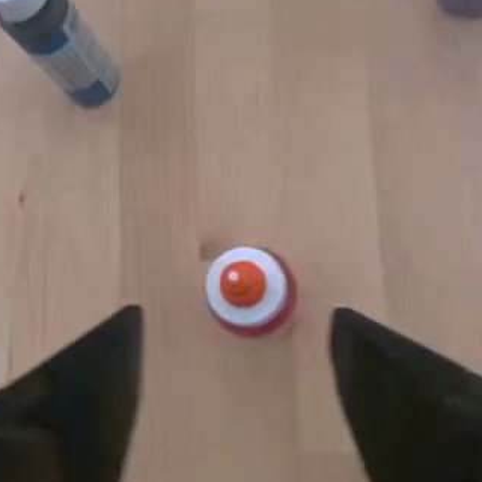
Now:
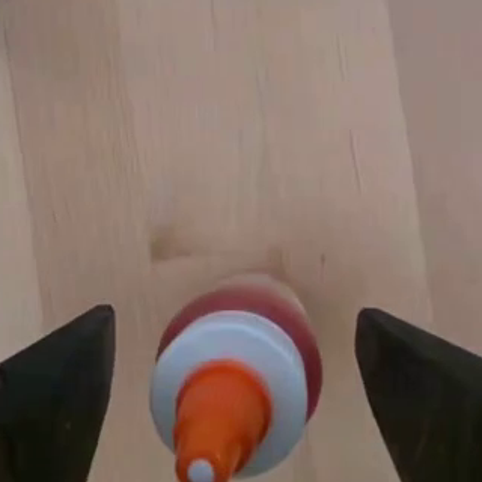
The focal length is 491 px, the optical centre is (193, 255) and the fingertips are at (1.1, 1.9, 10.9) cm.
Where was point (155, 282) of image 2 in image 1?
[201, 272]
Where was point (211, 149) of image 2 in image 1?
[247, 190]
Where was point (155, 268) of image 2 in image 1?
[201, 264]
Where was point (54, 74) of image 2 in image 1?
[149, 137]
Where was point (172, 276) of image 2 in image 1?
[212, 269]
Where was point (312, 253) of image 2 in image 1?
[309, 264]
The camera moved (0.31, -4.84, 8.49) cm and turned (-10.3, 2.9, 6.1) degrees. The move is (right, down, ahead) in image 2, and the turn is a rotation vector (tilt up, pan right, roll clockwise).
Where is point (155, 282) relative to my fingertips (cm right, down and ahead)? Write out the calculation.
In image 1: (201, 272)
Lens distortion: small
Corrected for the turn = (201, 272) rotated by (10.3, -2.9, -6.1) degrees = (173, 184)
Shift in y = 184 - 282 = -98 px
Pixels from centre = 184 - 255 = -71 px
Depth = (focal length * move down - pixels from centre * move ahead) / shift = (491 * (-4.84) - (-71) * 8.49) / (-98) = (-2376.44 - (-602.79)) / (-98) = -1773.65 / (-98) = 18.1 cm
Right of the camera = (x - centre x) * depth / focal length = (155 - 193) * 18.1 / 491 = -1.4 cm
Down from the camera = (y - centre y) * depth / focal length = (282 - 255) * 18.1 / 491 = 1.0 cm
From the fingertips = (right, down, depth) - fingertips = (-1.4, 1.0, 18.1) - (1.1, 1.9, 10.9) = (-2.5, -0.9, 7.2) cm
Between the fingers? no
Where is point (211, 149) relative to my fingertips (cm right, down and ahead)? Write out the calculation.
In image 1: (247, 190)
Lens distortion: small
Corrected for the turn = (247, 190) rotated by (10.3, -2.9, -6.1) degrees = (211, 93)
Shift in y = 93 - 149 = -56 px
Pixels from centre = 93 - 255 = -162 px
Depth = (focal length * move down - pixels from centre * move ahead) / shift = (491 * (-4.84) - (-162) * 8.49) / (-56) = (-2376.44 - (-1375.38)) / (-56) = -1001.06 / (-56) = 17.9 cm
Right of the camera = (x - centre x) * depth / focal length = (211 - 193) * 17.9 / 491 = 0.7 cm
Down from the camera = (y - centre y) * depth / focal length = (149 - 255) * 17.9 / 491 = -3.9 cm
From the fingertips = (right, down, depth) - fingertips = (0.7, -3.9, 17.9) - (1.1, 1.9, 10.9) = (-0.4, -5.8, 7.0) cm
Between the fingers? no
